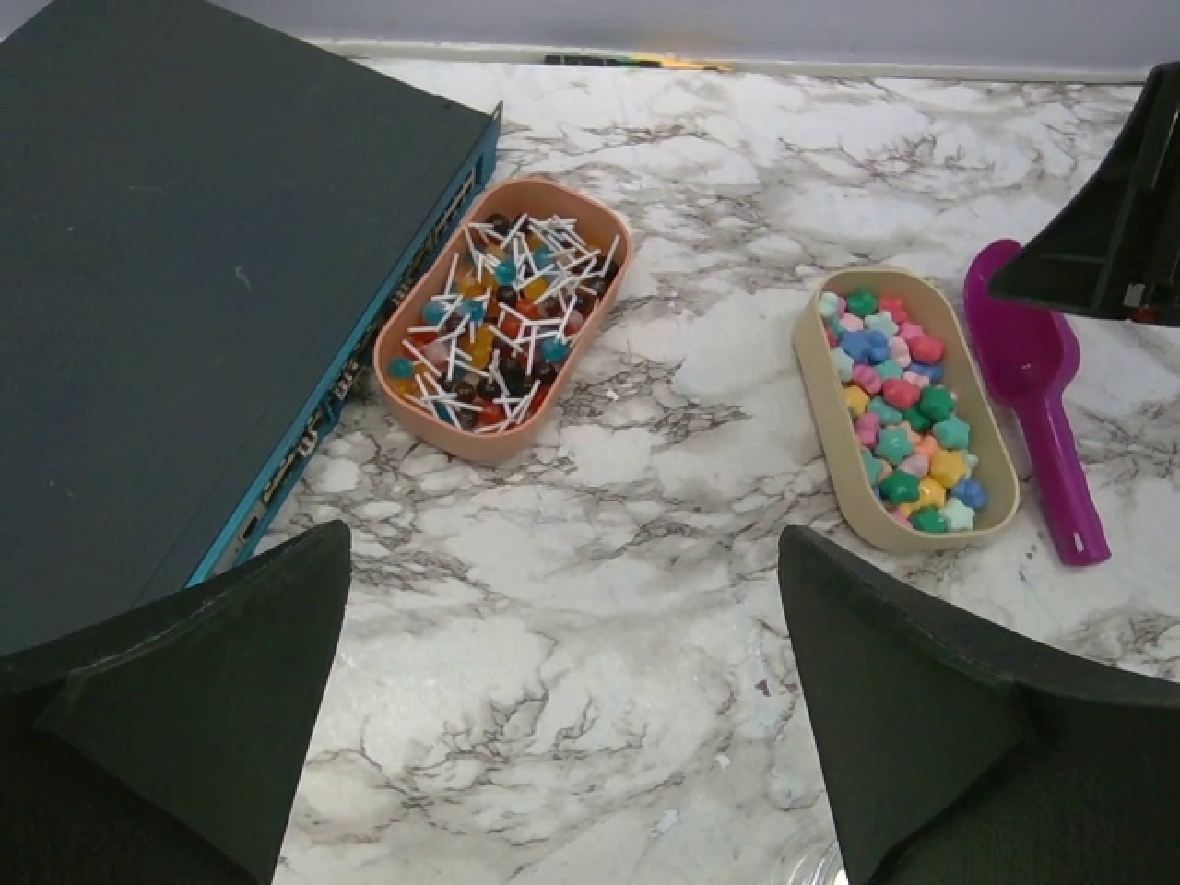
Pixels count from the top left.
The range from the camera to the tan tray seen at (861,507) is 0.430 m.
The tan tray seen at (861,507) has a width of 0.111 m.
From the viewpoint of this photo, the purple scoop is 0.490 m away.
